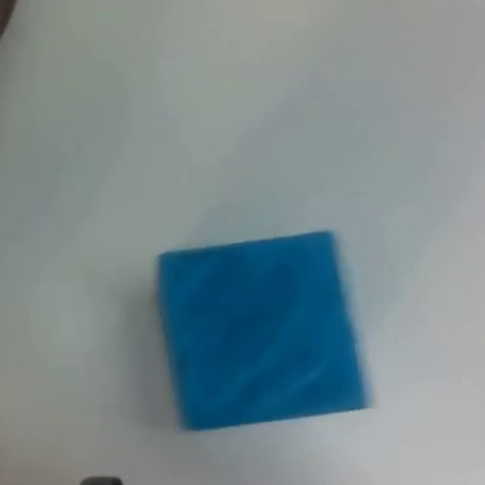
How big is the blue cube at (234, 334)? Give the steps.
Physical span ≈ 4.8 cm
Opposite edges: (168, 343), (349, 319)
Span in the image = √((349 − 168)² + (343 − 319)²) = 183 px
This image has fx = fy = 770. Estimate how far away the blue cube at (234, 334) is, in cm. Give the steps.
Depth = focal length × physical span / span in the image = 770 × 4.8 / 183 = 20.2 cm
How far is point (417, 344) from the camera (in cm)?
25.1
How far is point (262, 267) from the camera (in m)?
0.21
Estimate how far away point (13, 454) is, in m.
0.24
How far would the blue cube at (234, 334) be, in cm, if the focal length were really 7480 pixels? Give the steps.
Depth = focal length × physical span / span in the image = 7480 × 4.8 / 183 = 196.2 cm
